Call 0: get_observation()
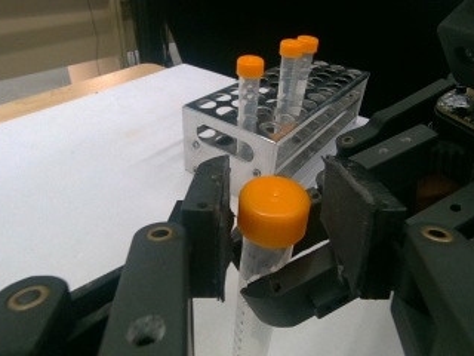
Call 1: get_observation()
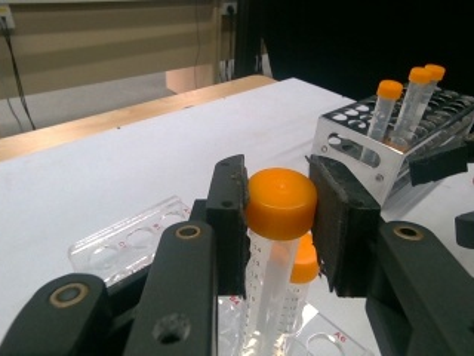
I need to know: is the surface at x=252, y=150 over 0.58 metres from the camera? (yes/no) No.
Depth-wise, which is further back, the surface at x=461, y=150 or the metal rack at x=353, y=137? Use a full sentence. Of the surface at x=461, y=150 and the metal rack at x=353, y=137, the one sitting further away is the metal rack at x=353, y=137.
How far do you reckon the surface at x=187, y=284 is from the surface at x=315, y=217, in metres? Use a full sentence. The direct distance between the surface at x=187, y=284 and the surface at x=315, y=217 works out to 0.055 metres.
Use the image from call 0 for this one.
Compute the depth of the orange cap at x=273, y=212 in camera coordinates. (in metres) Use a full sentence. The distance between the lens and the orange cap at x=273, y=212 is 0.089 metres.
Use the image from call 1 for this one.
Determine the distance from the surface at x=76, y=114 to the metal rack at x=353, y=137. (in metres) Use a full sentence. The estimated distance from the metal rack at x=353, y=137 to the surface at x=76, y=114 is 2.002 metres.
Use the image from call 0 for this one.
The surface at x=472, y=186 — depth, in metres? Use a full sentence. The picture puts the surface at x=472, y=186 at a depth of 0.095 metres.
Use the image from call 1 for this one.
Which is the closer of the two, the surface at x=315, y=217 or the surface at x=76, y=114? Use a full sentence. In the comparison between the surface at x=315, y=217 and the surface at x=76, y=114, the closer to the camera is the surface at x=315, y=217.
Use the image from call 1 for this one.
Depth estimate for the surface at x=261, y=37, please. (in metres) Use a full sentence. The surface at x=261, y=37 lies at roughly 1.567 metres from the camera.
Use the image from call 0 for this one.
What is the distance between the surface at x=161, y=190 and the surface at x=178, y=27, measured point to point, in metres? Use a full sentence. distance from the surface at x=161, y=190 to the surface at x=178, y=27 is roughly 1.348 metres
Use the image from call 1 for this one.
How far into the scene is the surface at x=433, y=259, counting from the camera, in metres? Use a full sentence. In camera coordinates, the surface at x=433, y=259 has a depth of 0.061 metres.
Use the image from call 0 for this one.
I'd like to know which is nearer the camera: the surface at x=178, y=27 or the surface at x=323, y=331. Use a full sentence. Of the surface at x=178, y=27 and the surface at x=323, y=331, the one in front from the camera's view is the surface at x=323, y=331.
